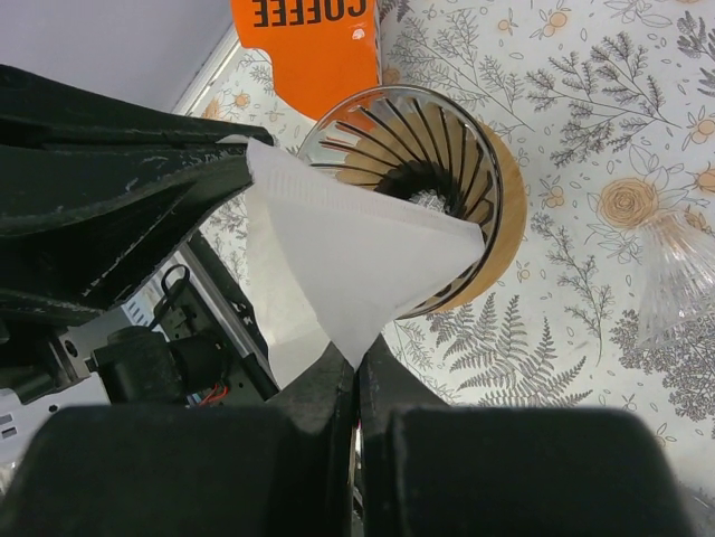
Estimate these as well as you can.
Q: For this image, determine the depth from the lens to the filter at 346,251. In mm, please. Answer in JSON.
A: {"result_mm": 120}
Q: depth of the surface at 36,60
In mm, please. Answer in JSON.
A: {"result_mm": 433}
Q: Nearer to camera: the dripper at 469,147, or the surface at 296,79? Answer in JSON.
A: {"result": "dripper at 469,147"}
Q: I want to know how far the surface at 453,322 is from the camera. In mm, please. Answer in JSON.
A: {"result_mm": 399}
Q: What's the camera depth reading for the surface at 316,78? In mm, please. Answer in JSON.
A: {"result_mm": 373}
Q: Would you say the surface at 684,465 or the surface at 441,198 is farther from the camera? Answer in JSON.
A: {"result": "surface at 684,465"}
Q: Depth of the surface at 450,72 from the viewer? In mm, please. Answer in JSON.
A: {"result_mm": 387}
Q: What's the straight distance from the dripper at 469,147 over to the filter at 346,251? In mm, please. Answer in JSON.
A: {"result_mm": 108}
